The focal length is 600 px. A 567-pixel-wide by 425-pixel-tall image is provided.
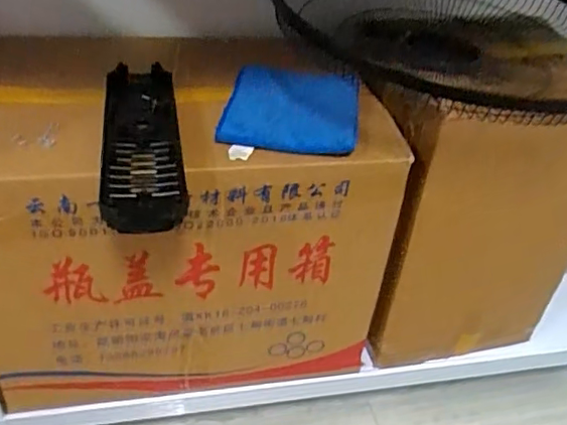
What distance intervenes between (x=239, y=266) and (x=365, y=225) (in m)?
0.18

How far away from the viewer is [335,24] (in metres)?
0.99

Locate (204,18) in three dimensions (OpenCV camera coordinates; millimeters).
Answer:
(-146, -361, 1101)

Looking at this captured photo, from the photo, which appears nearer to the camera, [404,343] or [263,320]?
[263,320]

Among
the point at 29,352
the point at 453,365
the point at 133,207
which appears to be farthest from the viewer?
the point at 453,365

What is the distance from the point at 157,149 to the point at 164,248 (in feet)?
0.46

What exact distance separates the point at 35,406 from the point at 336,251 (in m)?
0.53

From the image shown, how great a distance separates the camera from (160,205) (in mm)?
631

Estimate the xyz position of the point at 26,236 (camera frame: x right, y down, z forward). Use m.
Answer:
(-0.318, 0.029, 0.738)

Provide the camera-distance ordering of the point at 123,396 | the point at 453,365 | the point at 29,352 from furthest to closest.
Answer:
the point at 453,365 > the point at 123,396 > the point at 29,352

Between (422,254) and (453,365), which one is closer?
(422,254)

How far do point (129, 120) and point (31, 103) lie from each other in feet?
0.50

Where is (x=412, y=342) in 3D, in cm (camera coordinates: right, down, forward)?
(22.7, 22.9, 106.5)

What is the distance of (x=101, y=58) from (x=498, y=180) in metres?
0.67

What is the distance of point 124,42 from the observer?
3.445ft

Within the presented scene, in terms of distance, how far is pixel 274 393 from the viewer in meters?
1.05

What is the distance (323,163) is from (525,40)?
0.40m

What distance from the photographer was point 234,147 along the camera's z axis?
29.15 inches

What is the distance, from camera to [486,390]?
121.4cm

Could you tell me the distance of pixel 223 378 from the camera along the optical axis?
99.4 cm

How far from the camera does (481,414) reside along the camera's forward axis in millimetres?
1182

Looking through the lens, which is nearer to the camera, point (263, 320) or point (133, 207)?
point (133, 207)

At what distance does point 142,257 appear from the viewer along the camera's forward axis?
0.79 meters
